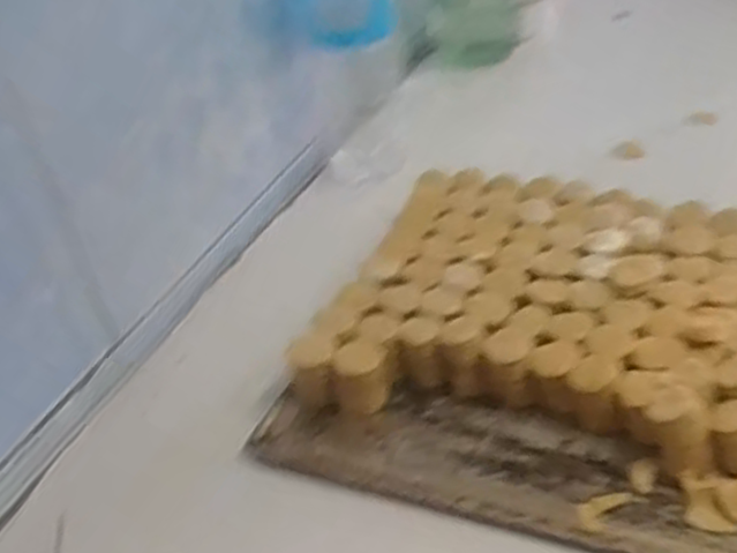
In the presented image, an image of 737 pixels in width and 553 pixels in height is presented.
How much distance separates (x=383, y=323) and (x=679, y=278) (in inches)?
8.36

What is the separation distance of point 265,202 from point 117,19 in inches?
8.56

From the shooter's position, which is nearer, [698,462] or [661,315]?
[698,462]

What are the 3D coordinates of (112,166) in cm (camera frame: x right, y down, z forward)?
(-17.5, -7.4, 61.4)

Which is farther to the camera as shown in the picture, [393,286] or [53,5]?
[393,286]

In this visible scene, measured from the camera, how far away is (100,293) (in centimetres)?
61.6

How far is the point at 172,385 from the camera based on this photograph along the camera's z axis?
2.085 ft

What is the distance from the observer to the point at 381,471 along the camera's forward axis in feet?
1.73

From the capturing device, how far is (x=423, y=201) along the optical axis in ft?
2.30

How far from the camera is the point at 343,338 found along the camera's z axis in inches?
22.95

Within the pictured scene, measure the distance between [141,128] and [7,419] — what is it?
22.1cm

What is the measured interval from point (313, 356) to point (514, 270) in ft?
0.53

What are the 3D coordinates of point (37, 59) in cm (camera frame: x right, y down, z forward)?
(-19.5, -12.8, 54.0)

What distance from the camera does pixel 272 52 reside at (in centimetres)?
75.7

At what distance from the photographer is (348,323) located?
0.59m

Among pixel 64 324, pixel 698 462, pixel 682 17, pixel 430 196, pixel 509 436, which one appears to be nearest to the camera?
pixel 698 462

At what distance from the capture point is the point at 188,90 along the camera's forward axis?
2.210 feet

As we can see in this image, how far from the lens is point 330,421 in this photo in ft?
1.86

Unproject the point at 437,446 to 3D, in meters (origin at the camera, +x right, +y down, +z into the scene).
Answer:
(0.045, 0.110, 0.538)

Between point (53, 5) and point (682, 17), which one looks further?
point (682, 17)

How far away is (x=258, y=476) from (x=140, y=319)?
17.6 cm

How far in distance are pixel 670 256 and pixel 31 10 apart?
0.45 metres

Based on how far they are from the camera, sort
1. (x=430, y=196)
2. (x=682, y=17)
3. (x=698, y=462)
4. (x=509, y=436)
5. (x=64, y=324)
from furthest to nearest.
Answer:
(x=682, y=17) > (x=430, y=196) > (x=64, y=324) > (x=509, y=436) > (x=698, y=462)
